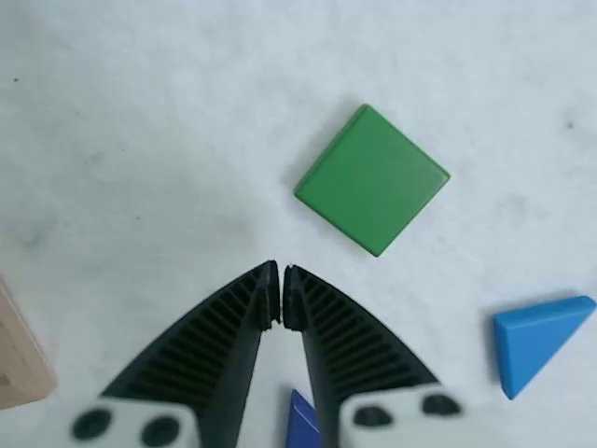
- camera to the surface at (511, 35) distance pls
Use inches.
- 5 inches
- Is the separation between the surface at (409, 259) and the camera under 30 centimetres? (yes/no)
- yes
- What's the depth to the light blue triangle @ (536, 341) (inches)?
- 6 inches
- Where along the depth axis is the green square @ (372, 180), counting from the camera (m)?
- 0.14 metres
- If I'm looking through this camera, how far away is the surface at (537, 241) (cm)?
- 15 centimetres
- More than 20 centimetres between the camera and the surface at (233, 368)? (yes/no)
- no
